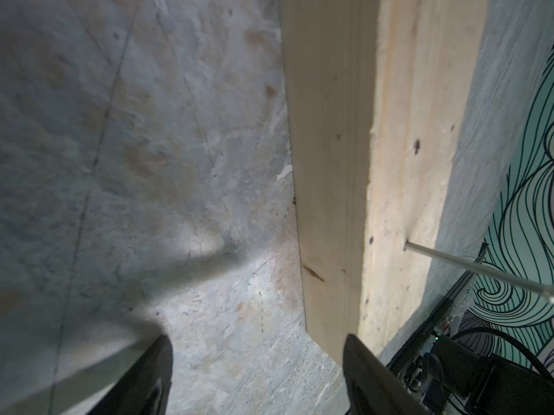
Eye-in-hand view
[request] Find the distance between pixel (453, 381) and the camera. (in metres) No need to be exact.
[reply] ~0.35 m
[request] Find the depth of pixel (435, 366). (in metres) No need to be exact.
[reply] ~0.37 m
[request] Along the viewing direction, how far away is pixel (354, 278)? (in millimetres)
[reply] ~106 mm
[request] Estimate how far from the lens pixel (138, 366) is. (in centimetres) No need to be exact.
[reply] ~7 cm
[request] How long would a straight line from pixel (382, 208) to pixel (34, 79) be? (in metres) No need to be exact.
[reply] ~0.11 m
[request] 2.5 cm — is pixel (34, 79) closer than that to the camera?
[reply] nope
